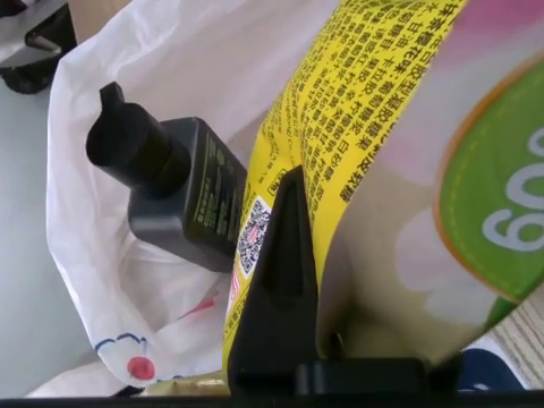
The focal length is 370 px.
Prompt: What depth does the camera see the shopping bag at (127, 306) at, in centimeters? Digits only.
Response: 20.8

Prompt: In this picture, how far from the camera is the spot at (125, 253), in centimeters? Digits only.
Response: 27.3

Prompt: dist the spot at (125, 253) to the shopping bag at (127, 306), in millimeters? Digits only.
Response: 73

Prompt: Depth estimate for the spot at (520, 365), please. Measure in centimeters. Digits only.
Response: 19.9

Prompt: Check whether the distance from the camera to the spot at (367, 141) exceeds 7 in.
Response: no

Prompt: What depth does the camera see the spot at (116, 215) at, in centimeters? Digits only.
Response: 25.3

